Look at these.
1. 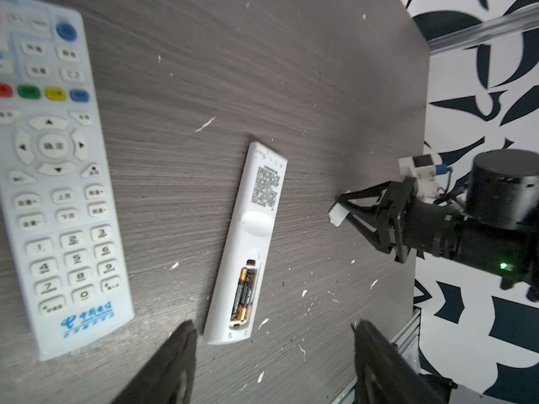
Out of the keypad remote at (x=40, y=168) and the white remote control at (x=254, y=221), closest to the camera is the keypad remote.
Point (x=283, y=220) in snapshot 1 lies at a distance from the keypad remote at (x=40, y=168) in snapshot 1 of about 0.223 m.
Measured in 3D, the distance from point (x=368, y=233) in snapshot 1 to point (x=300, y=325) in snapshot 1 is 0.154 m.
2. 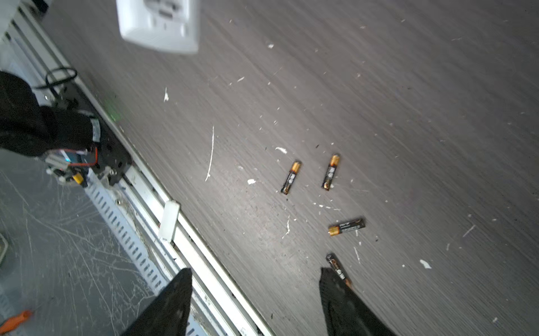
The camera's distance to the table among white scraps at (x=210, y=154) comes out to 0.290 m.
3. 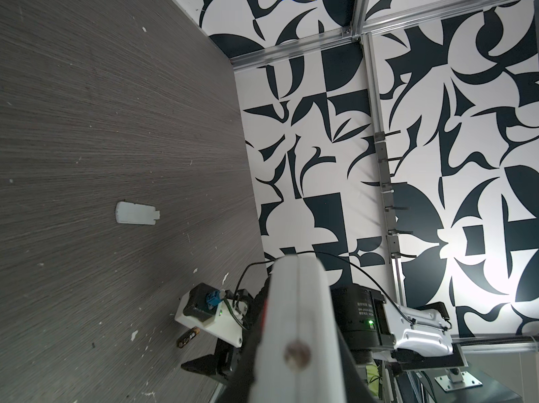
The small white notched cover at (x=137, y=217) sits 0.324 m from the camera.
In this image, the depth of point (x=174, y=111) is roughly 0.430 m.
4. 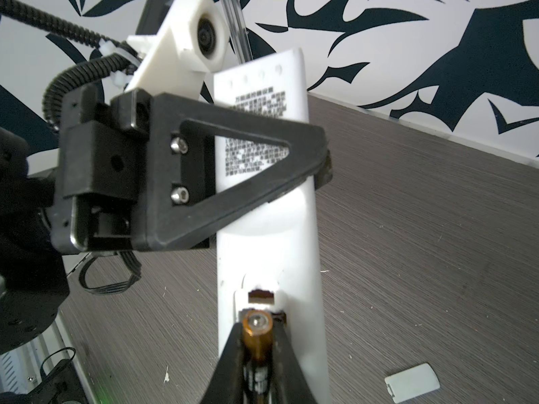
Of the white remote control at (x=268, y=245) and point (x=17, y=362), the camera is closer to the white remote control at (x=268, y=245).
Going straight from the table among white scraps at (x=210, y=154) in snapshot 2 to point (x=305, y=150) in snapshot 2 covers 0.142 m.
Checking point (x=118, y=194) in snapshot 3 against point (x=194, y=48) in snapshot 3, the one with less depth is point (x=118, y=194) in snapshot 3.
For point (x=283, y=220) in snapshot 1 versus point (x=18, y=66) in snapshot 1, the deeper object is point (x=283, y=220) in snapshot 1.
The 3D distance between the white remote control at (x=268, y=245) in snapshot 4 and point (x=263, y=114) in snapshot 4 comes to 0.058 m.
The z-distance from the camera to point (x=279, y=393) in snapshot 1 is 0.322 m.
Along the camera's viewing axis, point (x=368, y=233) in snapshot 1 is 0.358 m out.
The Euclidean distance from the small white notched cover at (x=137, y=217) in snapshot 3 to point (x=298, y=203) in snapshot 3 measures 0.570 m.
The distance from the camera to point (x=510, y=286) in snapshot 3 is 0.675 m.
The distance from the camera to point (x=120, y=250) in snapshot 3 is 0.299 m.
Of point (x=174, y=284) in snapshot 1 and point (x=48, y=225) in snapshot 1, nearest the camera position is point (x=48, y=225) in snapshot 1.
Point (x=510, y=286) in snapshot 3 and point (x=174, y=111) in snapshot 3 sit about 1.088 m from each other.
